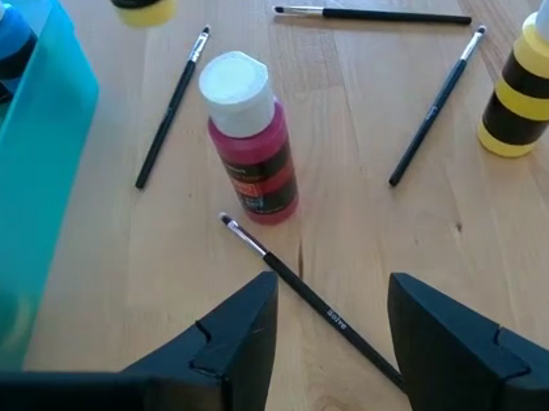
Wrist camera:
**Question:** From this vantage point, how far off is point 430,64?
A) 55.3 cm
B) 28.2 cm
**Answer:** B

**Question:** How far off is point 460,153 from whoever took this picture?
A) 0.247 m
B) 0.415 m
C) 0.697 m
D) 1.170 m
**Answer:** A

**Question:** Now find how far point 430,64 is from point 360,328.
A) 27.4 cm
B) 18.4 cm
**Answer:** B

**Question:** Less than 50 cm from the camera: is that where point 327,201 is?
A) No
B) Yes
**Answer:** B

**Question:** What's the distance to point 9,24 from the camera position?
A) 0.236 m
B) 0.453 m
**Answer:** A

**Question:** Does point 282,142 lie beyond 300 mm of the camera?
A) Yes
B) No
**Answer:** B

